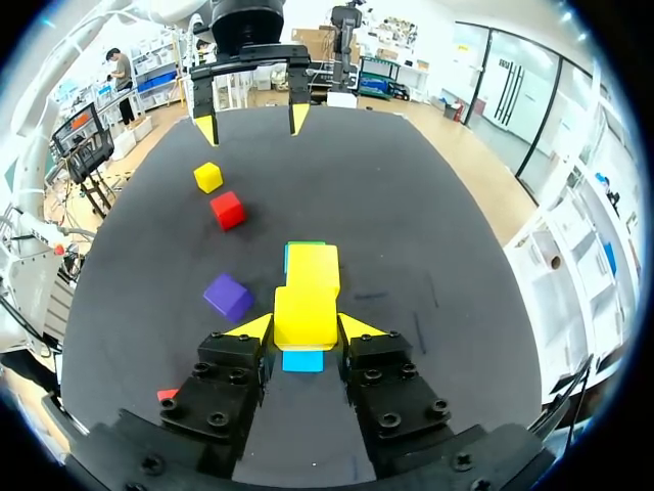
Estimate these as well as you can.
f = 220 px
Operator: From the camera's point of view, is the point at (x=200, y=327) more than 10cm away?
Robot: Yep
